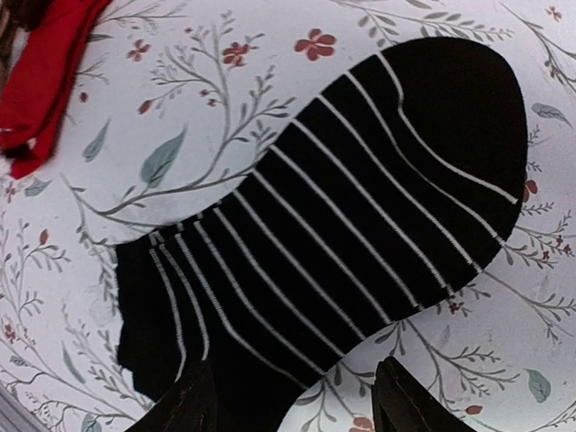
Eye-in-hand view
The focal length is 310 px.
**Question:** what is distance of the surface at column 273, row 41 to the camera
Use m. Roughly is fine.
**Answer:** 0.12 meters

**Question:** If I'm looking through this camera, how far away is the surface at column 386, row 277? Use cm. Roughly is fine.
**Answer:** 10 centimeters

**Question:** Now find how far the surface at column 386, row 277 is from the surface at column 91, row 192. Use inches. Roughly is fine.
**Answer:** 6 inches

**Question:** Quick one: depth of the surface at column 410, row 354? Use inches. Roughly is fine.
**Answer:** 4 inches

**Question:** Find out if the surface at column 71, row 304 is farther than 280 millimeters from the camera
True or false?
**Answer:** false

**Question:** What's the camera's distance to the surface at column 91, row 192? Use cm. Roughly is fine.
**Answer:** 14 centimeters

